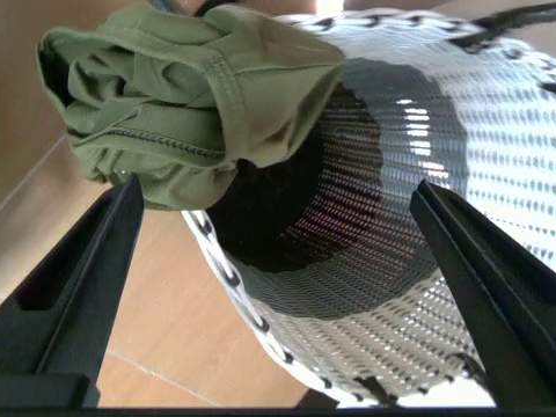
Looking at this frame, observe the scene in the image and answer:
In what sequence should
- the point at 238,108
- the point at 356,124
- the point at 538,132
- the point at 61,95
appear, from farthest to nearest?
the point at 356,124 > the point at 538,132 > the point at 61,95 > the point at 238,108

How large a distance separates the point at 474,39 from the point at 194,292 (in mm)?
630

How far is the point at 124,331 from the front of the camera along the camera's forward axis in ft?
2.34

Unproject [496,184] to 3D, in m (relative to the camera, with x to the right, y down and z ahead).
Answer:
(0.321, -0.035, 0.575)

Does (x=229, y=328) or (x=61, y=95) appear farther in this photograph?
(x=229, y=328)

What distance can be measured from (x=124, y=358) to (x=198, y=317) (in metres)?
0.16

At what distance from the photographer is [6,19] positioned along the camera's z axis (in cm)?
48.0

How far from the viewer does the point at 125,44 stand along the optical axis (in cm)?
19.0

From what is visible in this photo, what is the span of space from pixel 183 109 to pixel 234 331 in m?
0.72

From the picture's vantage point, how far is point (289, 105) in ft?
0.70

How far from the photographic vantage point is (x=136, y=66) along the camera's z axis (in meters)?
0.19

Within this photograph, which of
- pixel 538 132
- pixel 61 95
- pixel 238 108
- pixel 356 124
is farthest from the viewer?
pixel 356 124

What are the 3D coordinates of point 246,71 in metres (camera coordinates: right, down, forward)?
(-0.016, -0.067, 0.183)

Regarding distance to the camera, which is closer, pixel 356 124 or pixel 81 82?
pixel 81 82

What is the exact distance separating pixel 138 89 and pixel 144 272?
0.56 m

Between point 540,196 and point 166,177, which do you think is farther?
point 540,196

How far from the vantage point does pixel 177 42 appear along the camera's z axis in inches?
7.41

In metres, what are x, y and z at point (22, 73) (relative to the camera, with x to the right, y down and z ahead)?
(-0.365, -0.193, 0.508)

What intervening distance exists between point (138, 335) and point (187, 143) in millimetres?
647

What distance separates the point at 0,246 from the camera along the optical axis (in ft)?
1.85

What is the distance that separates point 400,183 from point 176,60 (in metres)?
0.56

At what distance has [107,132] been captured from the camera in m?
0.20

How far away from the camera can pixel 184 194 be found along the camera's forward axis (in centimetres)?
21.4
